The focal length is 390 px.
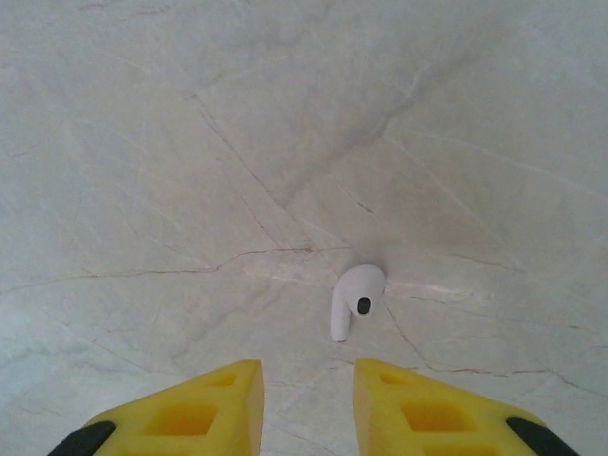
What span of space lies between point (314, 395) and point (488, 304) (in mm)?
76

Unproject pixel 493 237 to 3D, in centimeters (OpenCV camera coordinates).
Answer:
(5.2, 0.3, 10.8)

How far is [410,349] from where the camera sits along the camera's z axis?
5.14 inches

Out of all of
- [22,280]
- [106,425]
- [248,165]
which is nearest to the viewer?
[106,425]

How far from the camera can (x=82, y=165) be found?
0.454 feet

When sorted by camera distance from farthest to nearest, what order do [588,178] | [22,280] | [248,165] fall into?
[22,280] > [248,165] > [588,178]

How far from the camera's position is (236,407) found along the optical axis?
0.220 ft

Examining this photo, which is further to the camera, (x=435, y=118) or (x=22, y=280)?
(x=22, y=280)

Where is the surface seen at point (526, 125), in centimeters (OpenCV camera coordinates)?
(5.4, -2.5, 9.4)

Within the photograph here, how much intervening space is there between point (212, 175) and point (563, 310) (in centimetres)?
11.2

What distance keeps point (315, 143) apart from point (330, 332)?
0.067 metres

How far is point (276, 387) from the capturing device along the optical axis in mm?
156

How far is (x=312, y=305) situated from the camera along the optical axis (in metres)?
0.135

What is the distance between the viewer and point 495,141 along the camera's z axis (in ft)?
0.321

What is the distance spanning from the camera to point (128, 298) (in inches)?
6.31

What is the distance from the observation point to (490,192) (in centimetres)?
10.3

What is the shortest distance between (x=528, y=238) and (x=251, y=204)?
0.081m

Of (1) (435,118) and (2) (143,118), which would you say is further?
(2) (143,118)

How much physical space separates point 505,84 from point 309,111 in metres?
0.049

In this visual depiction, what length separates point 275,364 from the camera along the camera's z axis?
0.151 m

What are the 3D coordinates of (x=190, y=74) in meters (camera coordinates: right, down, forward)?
(-0.033, -0.045, 0.113)

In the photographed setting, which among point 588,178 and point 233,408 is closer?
point 233,408

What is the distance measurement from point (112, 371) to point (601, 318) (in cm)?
19.6
